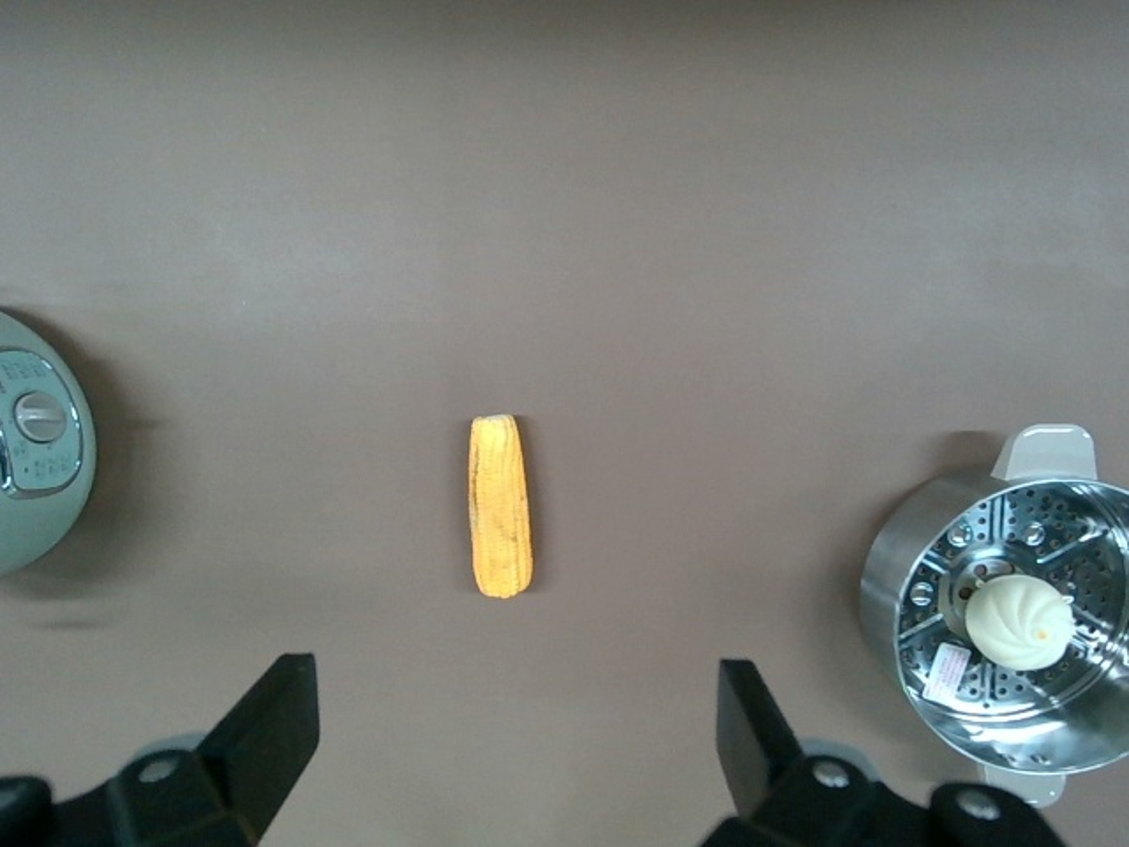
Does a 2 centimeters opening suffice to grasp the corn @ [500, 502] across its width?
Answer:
Nope
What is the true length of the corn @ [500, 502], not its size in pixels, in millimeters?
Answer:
Approx. 152 millimeters
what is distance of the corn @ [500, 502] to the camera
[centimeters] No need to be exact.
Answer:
Approx. 56 centimeters
